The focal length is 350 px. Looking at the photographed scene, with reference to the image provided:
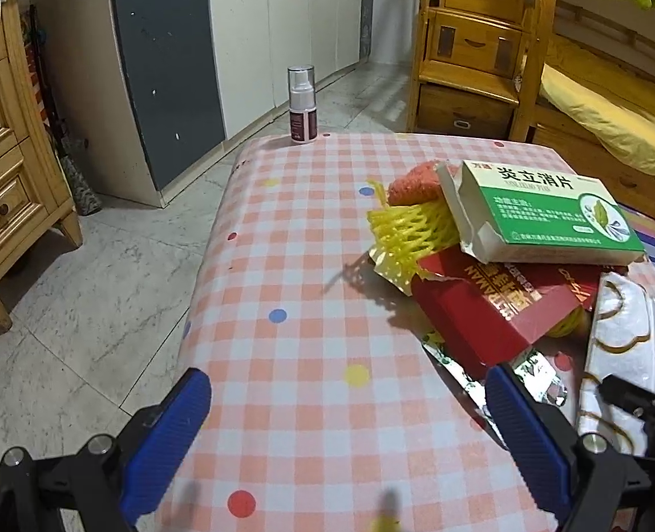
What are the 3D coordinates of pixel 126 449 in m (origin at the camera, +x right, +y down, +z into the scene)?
(-0.049, 0.043, 0.066)

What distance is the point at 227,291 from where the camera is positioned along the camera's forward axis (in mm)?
251

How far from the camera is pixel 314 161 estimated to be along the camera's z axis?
1.247 feet

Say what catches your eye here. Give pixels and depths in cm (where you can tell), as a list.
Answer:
- green-and-white medicine box (547, 211): 19.0 cm
- spray bottle (300, 104): 38.3 cm
- bunk bed (632, 120)
- checked tablecloth (313, 346): 21.3 cm
- red carton (497, 308): 18.1 cm

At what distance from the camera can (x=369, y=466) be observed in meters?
0.159

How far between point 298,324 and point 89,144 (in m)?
1.176

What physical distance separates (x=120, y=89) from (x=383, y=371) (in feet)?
3.296

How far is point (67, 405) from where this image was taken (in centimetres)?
58.4

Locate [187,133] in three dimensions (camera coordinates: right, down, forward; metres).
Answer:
(-0.469, -0.442, 1.052)

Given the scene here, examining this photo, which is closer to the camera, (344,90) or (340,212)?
(340,212)

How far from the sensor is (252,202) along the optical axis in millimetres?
327

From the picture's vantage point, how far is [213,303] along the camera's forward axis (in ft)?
0.808

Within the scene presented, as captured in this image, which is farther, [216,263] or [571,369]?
[216,263]

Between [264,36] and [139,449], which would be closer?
[139,449]

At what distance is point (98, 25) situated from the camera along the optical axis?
626 mm

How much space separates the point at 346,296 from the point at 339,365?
2.12 inches

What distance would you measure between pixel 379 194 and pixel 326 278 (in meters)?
0.110

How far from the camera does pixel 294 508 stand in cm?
14.3
